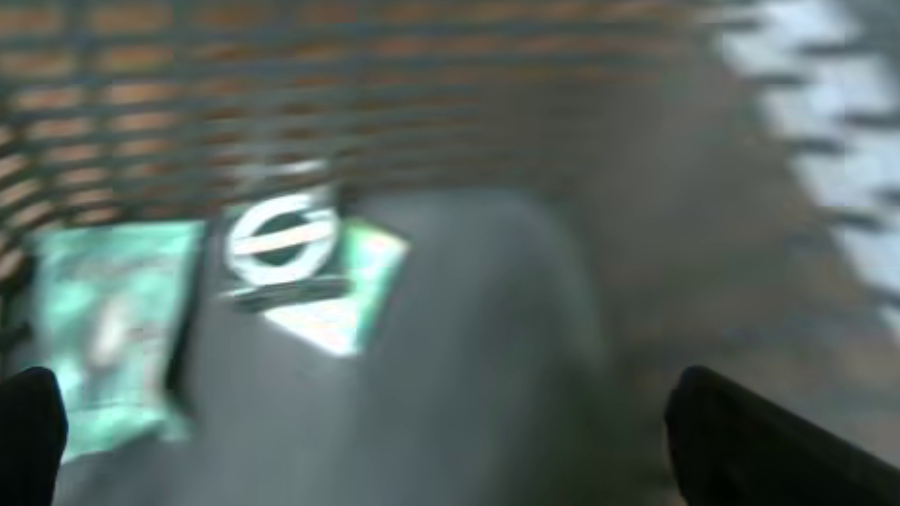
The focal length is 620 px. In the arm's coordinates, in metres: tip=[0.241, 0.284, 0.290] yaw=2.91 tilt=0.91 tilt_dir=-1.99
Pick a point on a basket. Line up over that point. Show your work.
Basket: pixel (71, 27)
Spot straight below the gripper: (241, 449)
Error right in the image ≈ -0.082 m
Error up in the image ≈ 0.131 m
Image right, in the arm's axes = (cos(yaw), sin(yaw)) = (cos(2.91), sin(2.91)) = (-0.973, 0.230)
Image up, in the arm's axes = (-sin(yaw), cos(yaw)) = (-0.230, -0.973)
Move = error right × image right + error up × image up = -0.082 × (-0.973, 0.230) + 0.131 × (-0.230, -0.973) = (0.050, -0.146) m
Target = tip + move = (0.241, 0.284) + (0.050, -0.146) = (0.291, 0.138) m
Distance to move = √(0.050² + (-0.146)²) = 0.154 m
Lined up before moving (within 0.02 m)? 0.154 ≥ 0.02, so no
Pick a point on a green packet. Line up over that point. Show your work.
Green packet: pixel (113, 277)
Spot straight below the gripper: (241, 449)
Error right in the image ≈ -0.076 m
Error up in the image ≈ 0.083 m
Image right, in the arm's axes = (cos(yaw), sin(yaw)) = (cos(2.91), sin(2.91)) = (-0.973, 0.230)
Image up, in the arm's axes = (-sin(yaw), cos(yaw)) = (-0.230, -0.973)
Move = error right × image right + error up × image up = -0.076 × (-0.973, 0.230) + 0.083 × (-0.230, -0.973) = (0.055, -0.098) m
Target = tip + move = (0.241, 0.284) + (0.055, -0.098) = (0.296, 0.186) m
Distance to move = √(0.055² + (-0.098)²) = 0.112 m
Lined up before moving (within 0.02 m)? 0.112 ≥ 0.02, so no
